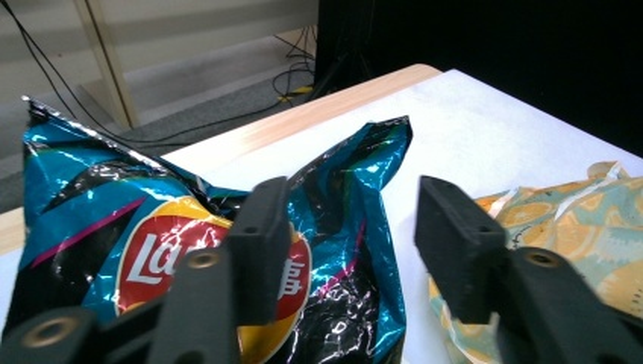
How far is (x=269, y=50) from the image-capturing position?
6.101ft

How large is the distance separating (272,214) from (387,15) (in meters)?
1.578

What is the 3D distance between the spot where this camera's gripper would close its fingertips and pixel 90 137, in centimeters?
11.1

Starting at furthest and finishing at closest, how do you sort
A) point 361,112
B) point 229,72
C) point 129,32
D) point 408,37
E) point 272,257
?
point 229,72
point 408,37
point 129,32
point 361,112
point 272,257

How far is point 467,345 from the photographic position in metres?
0.199

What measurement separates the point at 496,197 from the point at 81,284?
302 mm

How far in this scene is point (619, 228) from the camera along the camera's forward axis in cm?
17.3

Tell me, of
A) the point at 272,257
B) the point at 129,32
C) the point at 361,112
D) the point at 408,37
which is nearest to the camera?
the point at 272,257

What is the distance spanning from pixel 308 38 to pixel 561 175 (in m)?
1.765

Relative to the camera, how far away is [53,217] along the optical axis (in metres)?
0.113

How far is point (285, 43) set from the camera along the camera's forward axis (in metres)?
1.918

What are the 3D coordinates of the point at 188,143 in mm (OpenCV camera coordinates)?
(-546, -159, 1347)

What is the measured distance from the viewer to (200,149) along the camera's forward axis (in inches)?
14.62

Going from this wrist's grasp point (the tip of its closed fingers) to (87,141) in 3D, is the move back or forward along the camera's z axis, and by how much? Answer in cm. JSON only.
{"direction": "forward", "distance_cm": 2.2}

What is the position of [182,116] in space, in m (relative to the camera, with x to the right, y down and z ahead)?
(-0.624, -0.297, 1.472)

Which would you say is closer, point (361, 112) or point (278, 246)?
point (278, 246)

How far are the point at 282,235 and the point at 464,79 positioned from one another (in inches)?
21.98

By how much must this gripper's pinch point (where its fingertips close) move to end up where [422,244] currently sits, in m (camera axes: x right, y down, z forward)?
(0.019, 0.011, -0.019)

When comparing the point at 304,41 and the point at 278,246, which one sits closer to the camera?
the point at 278,246

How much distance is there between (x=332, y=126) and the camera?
1.337 ft

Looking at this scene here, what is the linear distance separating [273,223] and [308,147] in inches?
11.78

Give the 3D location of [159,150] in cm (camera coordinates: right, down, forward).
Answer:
(-64.1, -12.4, 130.0)

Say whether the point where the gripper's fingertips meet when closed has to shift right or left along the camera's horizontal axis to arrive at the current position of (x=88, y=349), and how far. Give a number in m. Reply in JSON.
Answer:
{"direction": "left", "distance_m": 0.048}

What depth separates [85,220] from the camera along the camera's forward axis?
0.113 m

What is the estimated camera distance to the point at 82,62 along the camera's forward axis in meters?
1.091

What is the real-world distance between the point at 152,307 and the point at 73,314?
0.013 metres

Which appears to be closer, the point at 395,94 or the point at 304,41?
the point at 395,94
